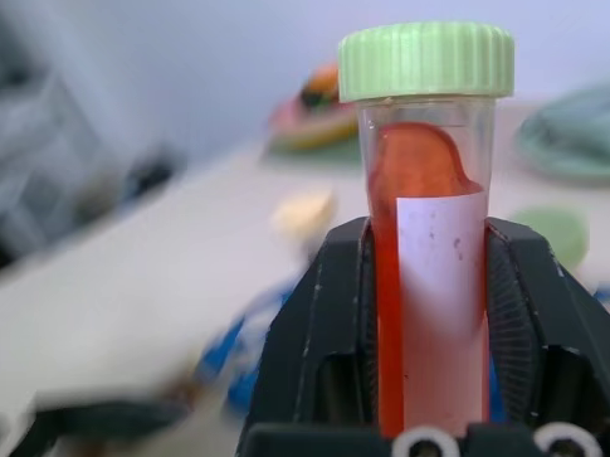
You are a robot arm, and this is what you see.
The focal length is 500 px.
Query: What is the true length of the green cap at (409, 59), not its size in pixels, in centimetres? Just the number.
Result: 3
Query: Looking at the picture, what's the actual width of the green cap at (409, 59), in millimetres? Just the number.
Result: 11
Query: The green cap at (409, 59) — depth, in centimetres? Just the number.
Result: 8
